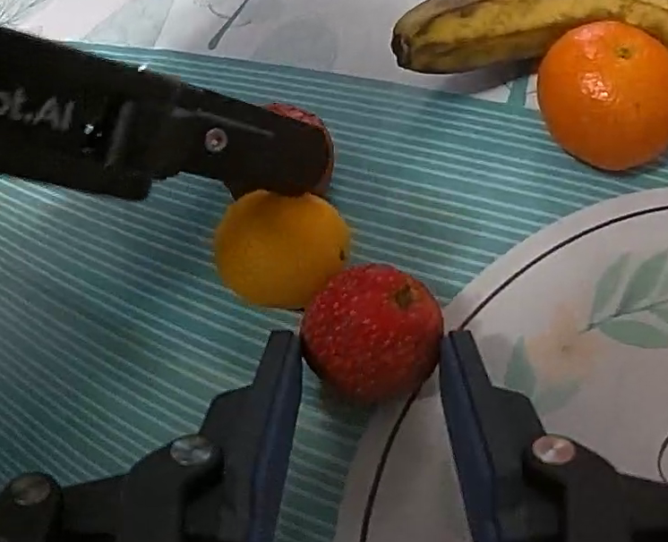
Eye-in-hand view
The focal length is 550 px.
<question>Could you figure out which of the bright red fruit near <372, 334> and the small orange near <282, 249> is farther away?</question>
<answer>The small orange</answer>
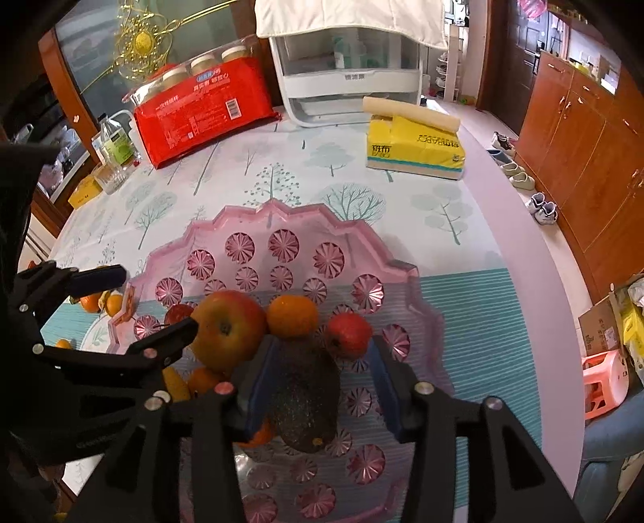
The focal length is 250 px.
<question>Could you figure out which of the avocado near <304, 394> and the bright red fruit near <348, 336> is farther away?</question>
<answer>The bright red fruit</answer>
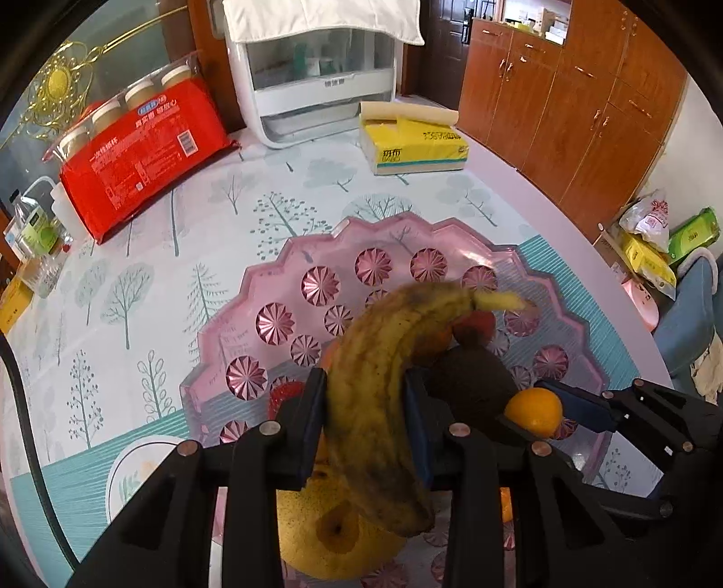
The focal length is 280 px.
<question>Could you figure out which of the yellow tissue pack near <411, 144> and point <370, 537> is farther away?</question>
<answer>The yellow tissue pack near <411, 144></answer>
